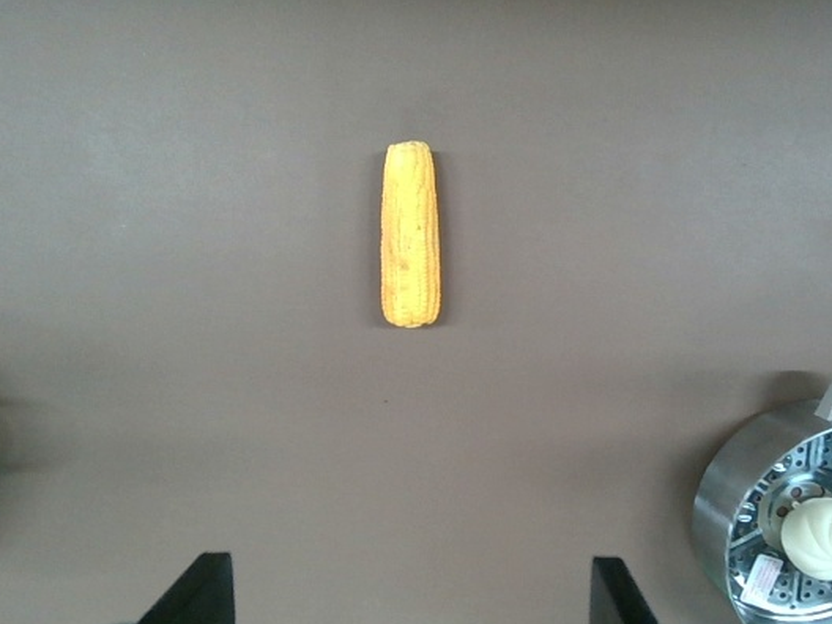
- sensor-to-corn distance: 0.505m
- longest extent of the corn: 0.153m
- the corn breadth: 0.046m
